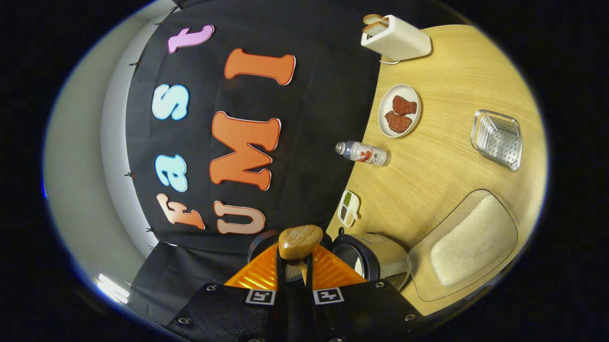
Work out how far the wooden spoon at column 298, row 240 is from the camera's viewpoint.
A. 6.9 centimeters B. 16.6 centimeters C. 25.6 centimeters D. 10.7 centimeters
D
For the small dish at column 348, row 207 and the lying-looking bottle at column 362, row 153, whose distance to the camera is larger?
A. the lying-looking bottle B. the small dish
B
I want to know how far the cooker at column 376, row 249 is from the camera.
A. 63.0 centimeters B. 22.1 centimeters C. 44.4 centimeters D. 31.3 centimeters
D
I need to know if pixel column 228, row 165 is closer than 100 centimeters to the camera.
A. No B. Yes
B
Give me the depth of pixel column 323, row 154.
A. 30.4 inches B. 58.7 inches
A
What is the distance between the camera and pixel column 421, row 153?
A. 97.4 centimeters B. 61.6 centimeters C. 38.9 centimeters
C
